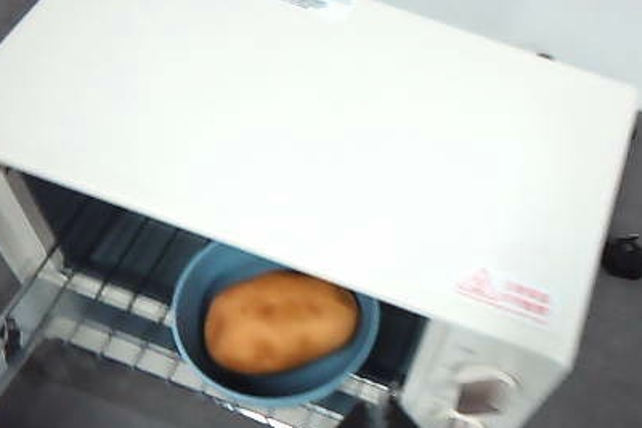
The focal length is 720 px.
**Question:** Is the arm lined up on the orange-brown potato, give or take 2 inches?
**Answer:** no

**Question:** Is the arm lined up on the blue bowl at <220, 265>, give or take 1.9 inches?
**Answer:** no

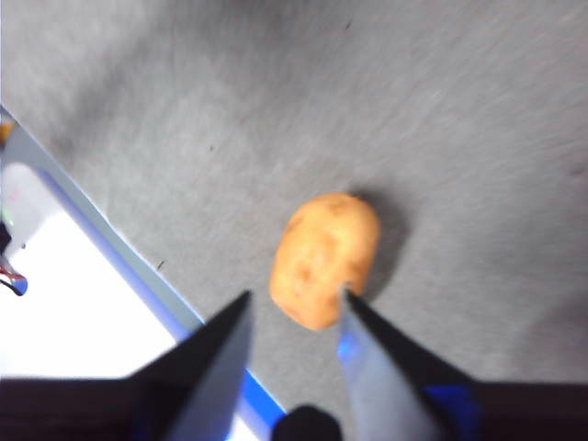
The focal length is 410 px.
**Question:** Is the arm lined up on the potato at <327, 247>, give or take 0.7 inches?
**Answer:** no

